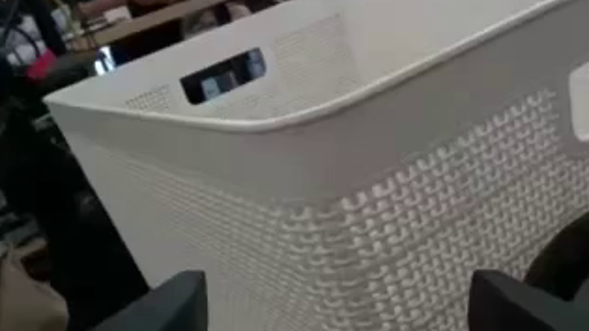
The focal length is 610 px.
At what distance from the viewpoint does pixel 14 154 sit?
20.47 inches

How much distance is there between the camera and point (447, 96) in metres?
0.172

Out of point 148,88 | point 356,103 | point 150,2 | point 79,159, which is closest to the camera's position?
point 356,103

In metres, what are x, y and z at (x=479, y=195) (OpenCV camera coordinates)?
(0.057, 0.009, 0.189)

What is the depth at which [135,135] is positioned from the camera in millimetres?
245

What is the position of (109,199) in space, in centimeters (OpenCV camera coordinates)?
(-11.3, 2.1, 36.8)

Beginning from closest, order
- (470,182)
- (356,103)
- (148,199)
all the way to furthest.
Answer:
(356,103) < (470,182) < (148,199)

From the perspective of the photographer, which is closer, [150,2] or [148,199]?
[148,199]

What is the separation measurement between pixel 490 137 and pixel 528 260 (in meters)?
0.052

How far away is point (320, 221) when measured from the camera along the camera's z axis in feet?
0.532

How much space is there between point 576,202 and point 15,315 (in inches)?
15.28

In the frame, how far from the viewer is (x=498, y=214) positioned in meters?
0.195

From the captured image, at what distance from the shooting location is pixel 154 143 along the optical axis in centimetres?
23.0

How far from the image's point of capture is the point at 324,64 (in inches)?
22.49

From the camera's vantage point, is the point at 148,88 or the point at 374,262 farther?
the point at 148,88

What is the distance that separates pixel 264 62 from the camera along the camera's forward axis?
54.0cm

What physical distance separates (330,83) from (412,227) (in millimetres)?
409

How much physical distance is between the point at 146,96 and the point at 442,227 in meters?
0.351

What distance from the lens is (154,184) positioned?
263mm

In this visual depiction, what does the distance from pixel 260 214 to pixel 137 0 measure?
98.89 inches

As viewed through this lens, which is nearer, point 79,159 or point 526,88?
point 526,88

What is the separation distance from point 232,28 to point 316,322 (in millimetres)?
374

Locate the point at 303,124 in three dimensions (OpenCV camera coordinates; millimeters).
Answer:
(2, -10, 151)
